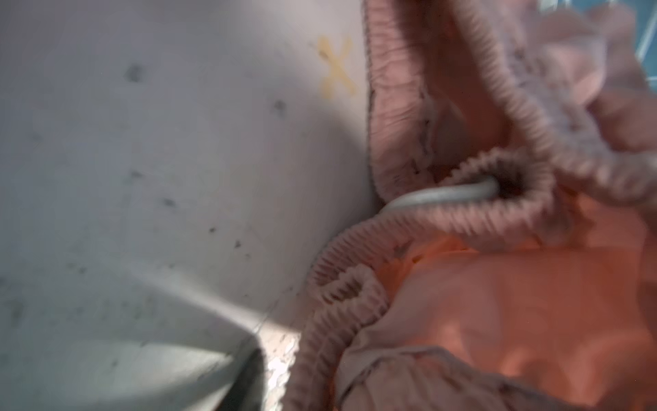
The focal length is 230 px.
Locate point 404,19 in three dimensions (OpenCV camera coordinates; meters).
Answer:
(0.037, -0.082, 0.100)

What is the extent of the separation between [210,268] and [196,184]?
0.084 feet

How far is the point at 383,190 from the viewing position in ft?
0.41

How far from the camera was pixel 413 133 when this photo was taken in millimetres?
120

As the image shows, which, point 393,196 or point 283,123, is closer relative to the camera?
point 283,123

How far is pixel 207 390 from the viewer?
0.285 ft

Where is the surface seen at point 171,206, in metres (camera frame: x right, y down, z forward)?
(-0.040, -0.004, 0.062)

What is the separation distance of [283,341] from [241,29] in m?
0.11

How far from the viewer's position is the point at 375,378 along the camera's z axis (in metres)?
0.06

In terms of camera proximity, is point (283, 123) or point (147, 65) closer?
point (147, 65)

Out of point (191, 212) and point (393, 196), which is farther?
point (393, 196)

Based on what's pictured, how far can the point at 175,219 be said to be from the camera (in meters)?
0.06

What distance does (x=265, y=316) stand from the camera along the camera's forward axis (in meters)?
0.10

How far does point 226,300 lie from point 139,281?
28mm

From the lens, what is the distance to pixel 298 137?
0.276 ft

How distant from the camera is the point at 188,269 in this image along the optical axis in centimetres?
7.0

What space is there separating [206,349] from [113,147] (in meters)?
0.07
